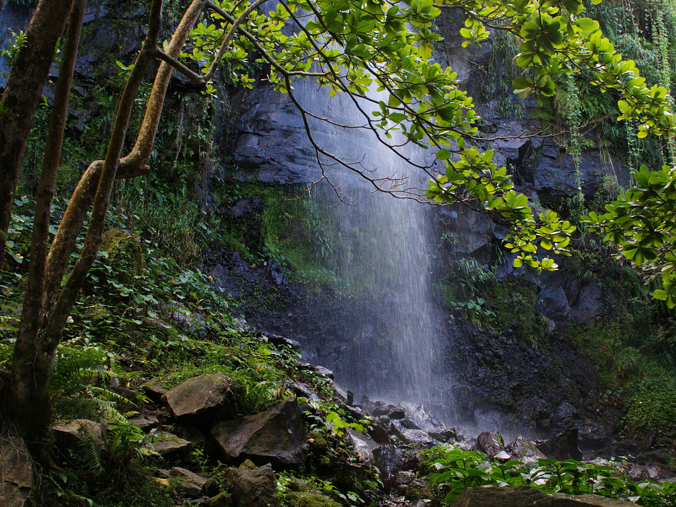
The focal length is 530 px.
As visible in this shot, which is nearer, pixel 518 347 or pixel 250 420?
pixel 250 420

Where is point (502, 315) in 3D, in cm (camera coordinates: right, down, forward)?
(396, 148, 1214)

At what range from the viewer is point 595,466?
9.64 ft

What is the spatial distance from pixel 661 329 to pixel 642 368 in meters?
1.04

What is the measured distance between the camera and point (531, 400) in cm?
1092

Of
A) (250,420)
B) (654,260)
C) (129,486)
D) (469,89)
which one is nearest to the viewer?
(654,260)

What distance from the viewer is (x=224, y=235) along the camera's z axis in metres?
10.5

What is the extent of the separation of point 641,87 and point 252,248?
28.2ft

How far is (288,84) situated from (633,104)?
2313 mm

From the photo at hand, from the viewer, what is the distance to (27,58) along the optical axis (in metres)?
3.07

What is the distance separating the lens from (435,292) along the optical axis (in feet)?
39.5

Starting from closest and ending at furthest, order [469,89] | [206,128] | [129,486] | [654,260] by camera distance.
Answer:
[654,260], [129,486], [206,128], [469,89]

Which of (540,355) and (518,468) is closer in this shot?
(518,468)

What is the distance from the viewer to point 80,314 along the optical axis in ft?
15.9

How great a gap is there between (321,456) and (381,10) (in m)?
3.30

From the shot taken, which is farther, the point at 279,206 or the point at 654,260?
the point at 279,206

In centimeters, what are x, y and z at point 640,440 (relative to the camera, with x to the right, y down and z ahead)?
(602, 373, 957)

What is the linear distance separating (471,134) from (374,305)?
8341mm

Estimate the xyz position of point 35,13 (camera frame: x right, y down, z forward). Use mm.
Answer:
(-1581, -1276, 3188)

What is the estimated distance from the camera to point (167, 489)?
3170mm

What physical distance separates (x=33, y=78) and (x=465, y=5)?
7.89ft

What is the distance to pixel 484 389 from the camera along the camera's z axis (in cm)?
1096

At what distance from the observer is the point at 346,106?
44.9ft
